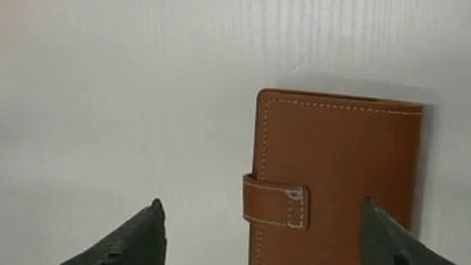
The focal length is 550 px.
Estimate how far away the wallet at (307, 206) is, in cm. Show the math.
Physical size ≈ 7.8 cm
Opposite edges: (243, 200), (410, 217)
Apparent size = sqrt((410 - 243)^2 + (217 - 200)^2) = 168 px
Distance = focal length * physical size / apparent size = 550 * 7.8 / 168 = 25.5 cm
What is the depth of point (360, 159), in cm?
23.6
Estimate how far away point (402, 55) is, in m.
0.240
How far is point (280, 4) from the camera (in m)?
0.263
